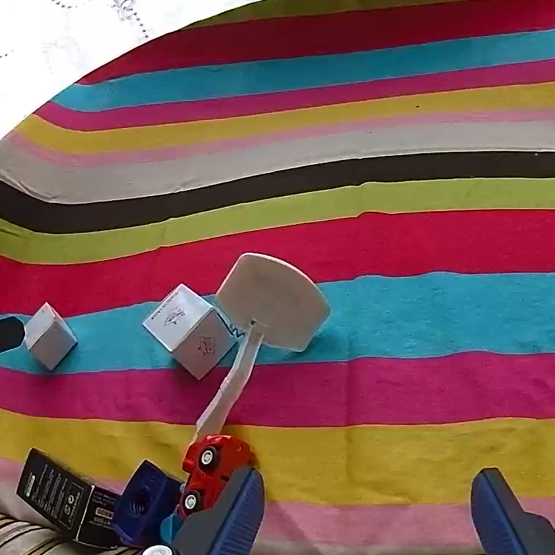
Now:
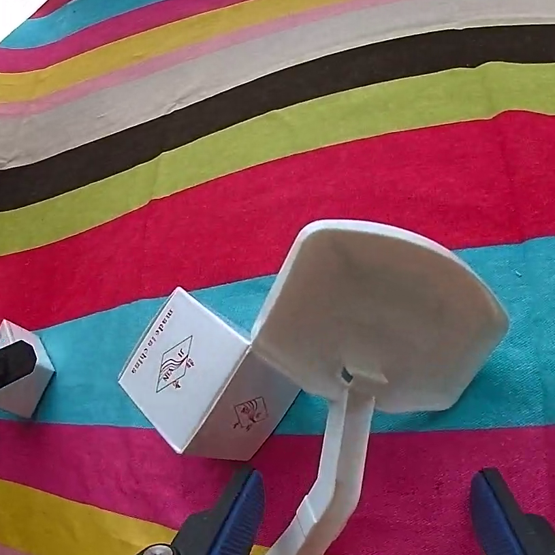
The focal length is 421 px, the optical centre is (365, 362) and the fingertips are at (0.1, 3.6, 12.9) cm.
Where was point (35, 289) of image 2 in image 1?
[67, 290]
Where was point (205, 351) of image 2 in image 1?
[191, 309]
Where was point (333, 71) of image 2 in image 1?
[277, 181]
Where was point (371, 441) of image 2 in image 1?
[258, 361]
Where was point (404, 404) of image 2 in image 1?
[278, 344]
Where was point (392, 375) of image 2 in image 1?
[272, 327]
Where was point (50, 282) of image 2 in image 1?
[80, 287]
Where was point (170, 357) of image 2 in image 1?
[173, 311]
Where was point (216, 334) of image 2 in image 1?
[197, 303]
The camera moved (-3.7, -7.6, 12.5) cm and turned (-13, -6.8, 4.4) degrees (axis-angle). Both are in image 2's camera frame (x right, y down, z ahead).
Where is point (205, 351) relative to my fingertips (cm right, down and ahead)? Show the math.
Match in image 1: (191, 309)
Lens distortion: significant, but it mostly cancels in the depth
Corrected for the turn = (191, 309) rotated by (13, 6.8, -4.4) degrees = (233, 224)
Parallax in y = 224 − 351 = -127 px
Pixels from centre = 224 − 362 = -138 px
Depth = (focal length × move down − pixels from centre × move ahead) / parallax = (421 × (-7.6) − (-138) × 12.5) / (-127) = (-3199.6 − (-1725)) / (-127) = -1474.6 / (-127) = 11.6 cm
Right of the camera ≈ -4.7 cm
Down from the camera ≈ -0.3 cm
Offset = (right, down, depth) − fingertips = (-4.7, -0.3, 11.6) − (0.1, 3.6, 12.9) = (-4.8, -3.9, -1.3) cm
Would closing now pinch that exact spot? no
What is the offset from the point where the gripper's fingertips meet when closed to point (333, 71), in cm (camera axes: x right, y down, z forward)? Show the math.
Match in image 1: (277, 181)
Lens distortion: too large to triangulate
Depth ≈ 18.7 cm
Right of the camera ≈ -1.7 cm
Down from the camera ≈ -15.7 cm
Offset = (right, down, depth) − fingertips = (-1.7, -15.7, 18.7) − (0.1, 3.6, 12.9) = (-1.8, -19.3, 5.8) cm
Would closing now pinch that exact spot? no
